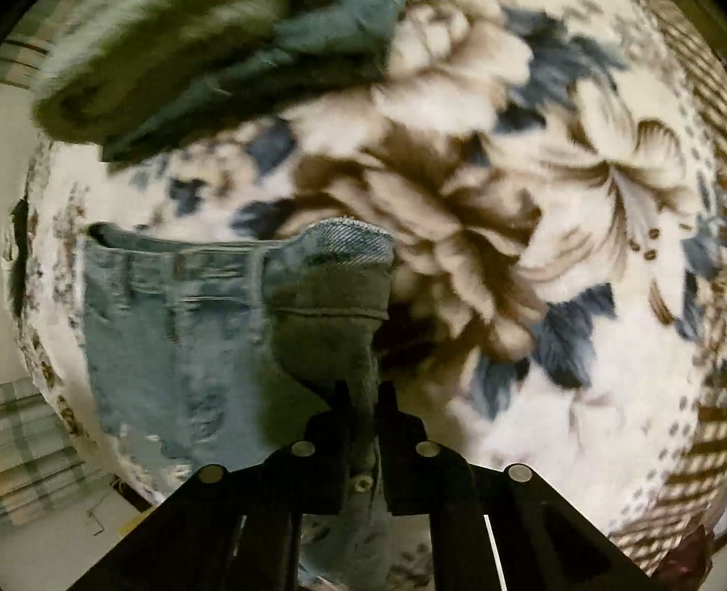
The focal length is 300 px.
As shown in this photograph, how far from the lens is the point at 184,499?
48mm

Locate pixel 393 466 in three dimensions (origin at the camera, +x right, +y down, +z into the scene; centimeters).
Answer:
(0.7, 4.1, 6.5)

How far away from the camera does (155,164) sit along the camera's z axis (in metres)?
0.209

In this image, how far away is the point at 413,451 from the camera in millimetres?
68

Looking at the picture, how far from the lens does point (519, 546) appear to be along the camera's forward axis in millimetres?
39

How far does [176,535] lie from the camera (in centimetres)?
3.8

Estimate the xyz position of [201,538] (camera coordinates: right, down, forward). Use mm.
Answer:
(-33, 49, 39)

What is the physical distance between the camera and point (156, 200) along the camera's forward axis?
0.201 meters

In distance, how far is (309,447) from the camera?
2.73 inches

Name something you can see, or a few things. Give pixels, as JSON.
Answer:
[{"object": "plush floral blanket", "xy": [464, 216]}, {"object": "plaid cloth", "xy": [19, 450]}]

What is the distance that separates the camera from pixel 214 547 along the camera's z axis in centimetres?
3.9
